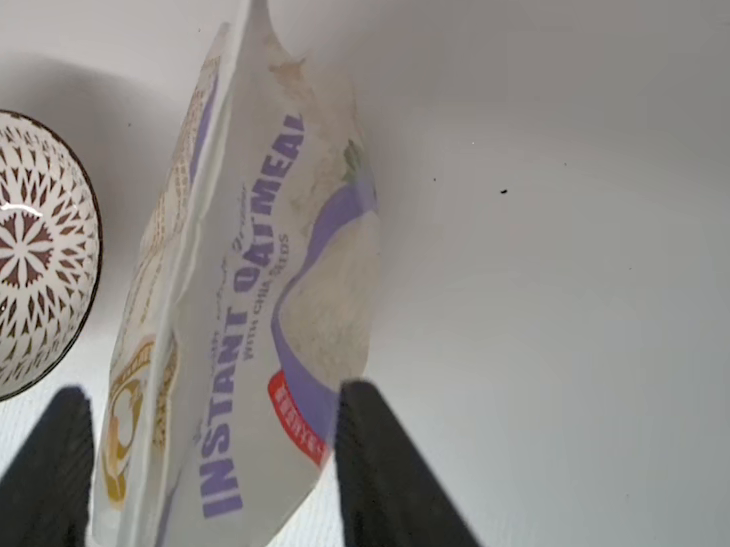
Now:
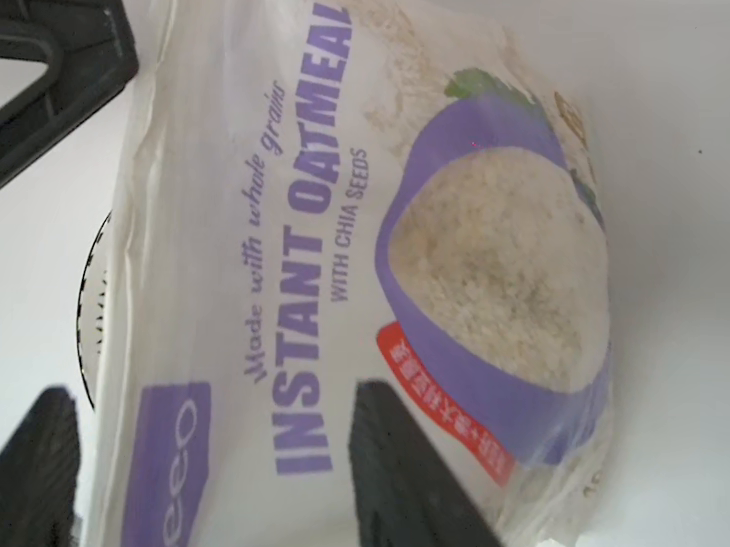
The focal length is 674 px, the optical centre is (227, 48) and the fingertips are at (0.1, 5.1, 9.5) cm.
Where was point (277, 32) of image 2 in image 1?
[258, 143]
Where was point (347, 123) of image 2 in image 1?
[278, 211]
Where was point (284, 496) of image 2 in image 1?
[212, 538]
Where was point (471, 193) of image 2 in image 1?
[338, 258]
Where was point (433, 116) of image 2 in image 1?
[329, 198]
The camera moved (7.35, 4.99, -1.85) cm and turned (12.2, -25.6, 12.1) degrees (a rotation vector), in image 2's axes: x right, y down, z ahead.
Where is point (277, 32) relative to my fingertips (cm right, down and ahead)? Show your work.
In image 1: (258, 143)
Lens distortion: small
With the camera's turn undone = (258, 143) rotated by (-12.2, 25.6, -12.1) degrees = (643, 276)
Disparity in x = 643 − 277 = 366 px
Pixels from centre = 643 − 227 = 416 px
Depth = (focal length × move right − pixels from centre × move ahead) / disparity = (674 × 7.35 − 416 × (-1.85)) / 366 = (4953.9 − (-769.6)) / 366 = 5723.5 / 366 = 15.6 cm
Right of the camera = (x − centre x) × depth / focal length = (277 − 227) × 15.6 / 674 = 1.2 cm
Down from the camera = (y − centre y) × depth / focal length = (32 − 48) × 15.6 / 674 = -0.4 cm
From the fingertips = (right, down, depth) − fingertips = (1.2, -0.4, 15.6) − (0.1, 5.1, 9.5) = (1.1, -5.5, 6.1) cm
Would closing now pinch that exact spot? no
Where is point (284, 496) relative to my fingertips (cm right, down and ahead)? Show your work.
In image 1: (212, 538)
Lens distortion: small
With the camera's turn undone = (212, 538) rotated by (-12.2, 25.6, -12.1) degrees = (741, 864)
Disparity in x = 741 − 284 = 457 px
Pixels from centre = 741 − 227 = 514 px
Depth = (focal length × move right − pixels from centre × move ahead) / disparity = (674 × 7.35 − 514 × (-1.85)) / 457 = (4953.9 − (-950.9)) / 457 = 5904.8 / 457 = 12.9 cm
Right of the camera ≈ 1.1 cm
Down from the camera ≈ 8.0 cm
From the fingertips = (right, down, depth) − fingertips = (1.1, 8.0, 12.9) − (0.1, 5.1, 9.5) = (1.0, 2.9, 3.4) cm
Would closing now pinch that exact spot? no
